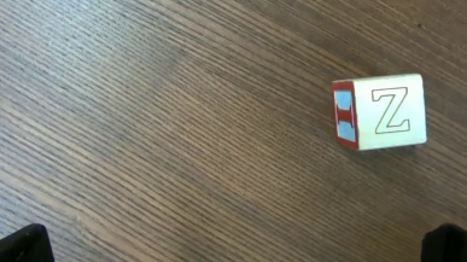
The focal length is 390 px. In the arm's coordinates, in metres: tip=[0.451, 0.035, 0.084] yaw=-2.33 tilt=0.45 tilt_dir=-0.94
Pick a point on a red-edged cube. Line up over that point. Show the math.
Red-edged cube: pixel (378, 115)
Going straight down, the gripper lands at: (226, 174)
Offset right in the picture ~ 0.062 m
Offset up in the picture ~ 0.030 m
Picture right, in the arm's axes = (cos(yaw), sin(yaw)) = (cos(-2.33), sin(-2.33)) = (-0.688, -0.725)
Picture up, in the arm's axes = (-sin(yaw), cos(yaw)) = (0.725, -0.688)
Move = offset right * picture right + offset up * picture up = 0.062 * (-0.688, -0.725) + 0.030 * (0.725, -0.688) = (-0.021, -0.066) m
Target = tip + move = (0.451, 0.035) + (-0.021, -0.066) = (0.430, -0.031) m
Length of the move = sqrt((-0.021)**2 + (-0.066)**2) = 0.069 m
Lined up already (within 0.02 m)? 0.069 >= 0.02, so no
